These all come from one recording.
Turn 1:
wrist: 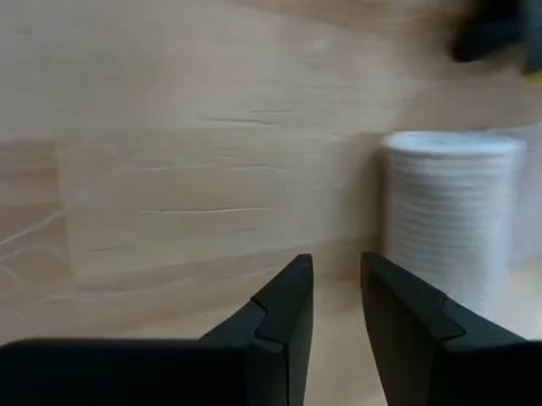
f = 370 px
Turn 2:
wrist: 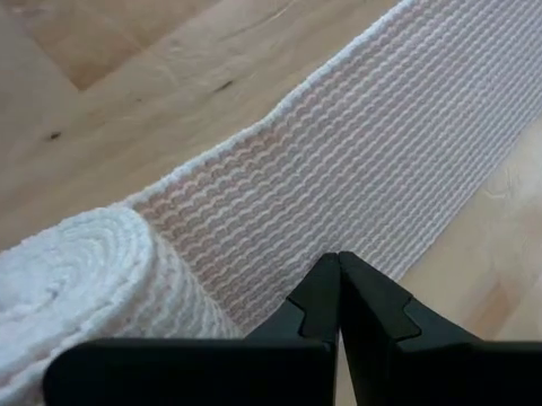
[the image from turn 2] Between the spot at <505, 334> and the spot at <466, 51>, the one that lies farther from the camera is the spot at <505, 334>.
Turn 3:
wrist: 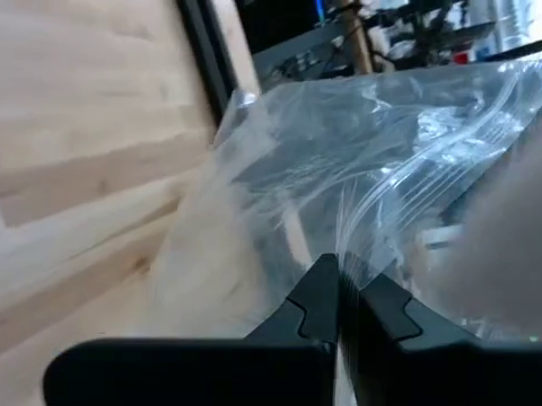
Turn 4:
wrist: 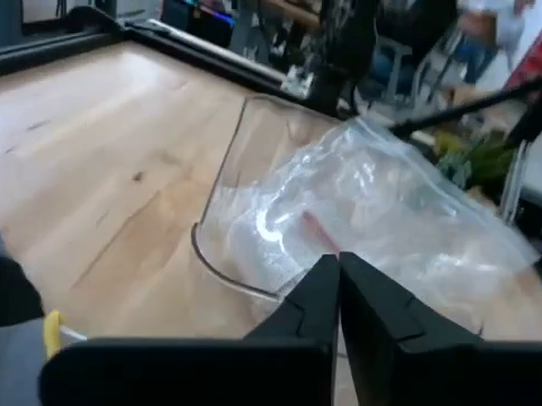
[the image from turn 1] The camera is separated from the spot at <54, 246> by 110 mm.
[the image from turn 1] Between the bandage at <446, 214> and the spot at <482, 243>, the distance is 20 mm.
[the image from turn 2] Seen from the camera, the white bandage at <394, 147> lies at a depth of 107 mm.
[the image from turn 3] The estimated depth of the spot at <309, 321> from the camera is 63 mm.
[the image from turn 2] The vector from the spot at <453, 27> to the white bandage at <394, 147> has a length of 44 mm.
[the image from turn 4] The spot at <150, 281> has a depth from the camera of 286 mm.
